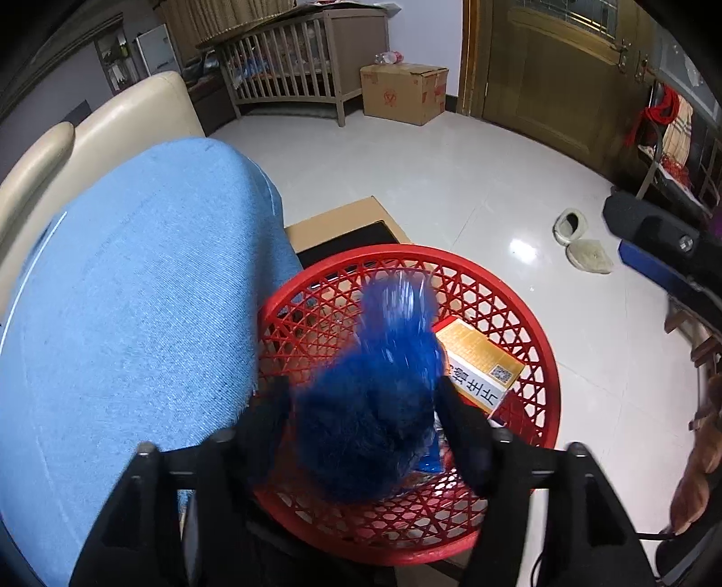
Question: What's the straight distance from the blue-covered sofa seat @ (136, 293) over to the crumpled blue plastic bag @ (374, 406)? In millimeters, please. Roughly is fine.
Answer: Somewhere around 206 mm.

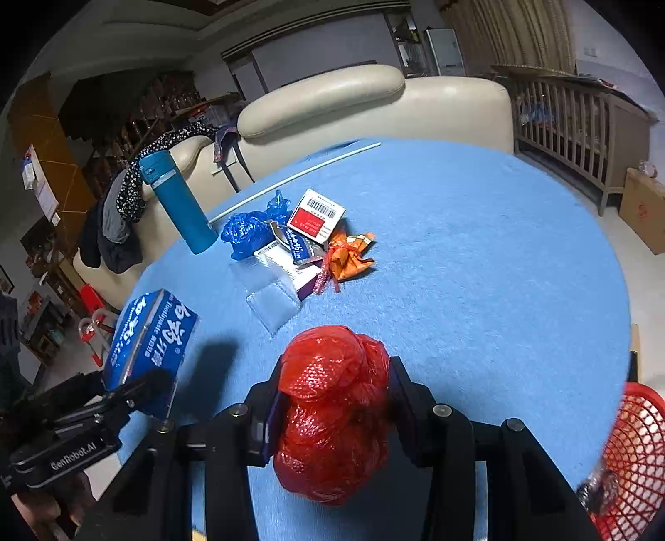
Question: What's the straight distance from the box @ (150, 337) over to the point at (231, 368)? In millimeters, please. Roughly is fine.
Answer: Somewhere around 98 mm.

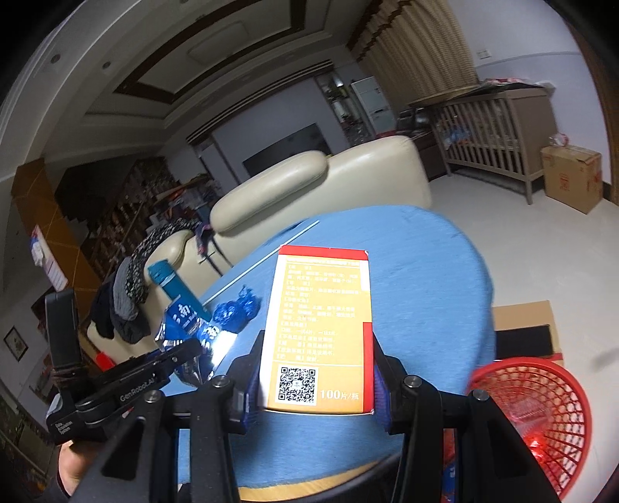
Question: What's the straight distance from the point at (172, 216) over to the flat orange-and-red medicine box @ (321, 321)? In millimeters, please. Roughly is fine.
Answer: Somewhere around 3384 mm.

